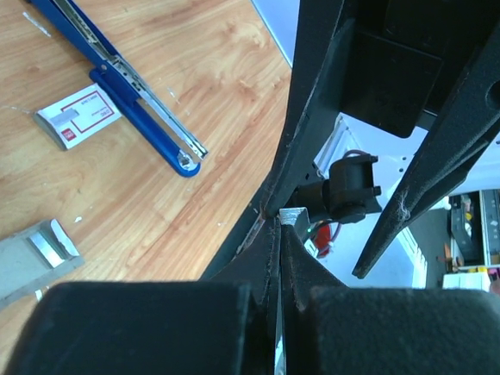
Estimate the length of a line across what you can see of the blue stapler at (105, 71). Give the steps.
Actual size: about 3.8 cm
Edges: (94, 82), (121, 57)
Size in the image = sqrt((121 - 94)^2 + (82 - 57)^2) = 37 px
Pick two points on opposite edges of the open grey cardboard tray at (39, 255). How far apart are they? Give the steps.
Actual size: about 4.7 cm
Edges: (16, 233), (42, 287)
Size in the image = sqrt((42 - 16)^2 + (287 - 233)^2) = 60 px
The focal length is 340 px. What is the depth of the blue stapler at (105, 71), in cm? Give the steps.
Distance = focal length * actual size / size in the image = 340 * 3.8 / 37 = 34.9 cm
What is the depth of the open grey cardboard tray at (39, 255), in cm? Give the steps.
Distance = focal length * actual size / size in the image = 340 * 4.7 / 60 = 26.6 cm
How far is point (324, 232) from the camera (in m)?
0.601
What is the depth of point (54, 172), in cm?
29.5
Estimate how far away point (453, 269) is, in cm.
403.6
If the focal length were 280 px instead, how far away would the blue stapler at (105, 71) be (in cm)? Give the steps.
Distance = focal length * actual size / size in the image = 280 * 3.8 / 37 = 28.8 cm
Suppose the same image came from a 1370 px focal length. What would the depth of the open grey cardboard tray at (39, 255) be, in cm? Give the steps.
Distance = focal length * actual size / size in the image = 1370 * 4.7 / 60 = 107.3 cm
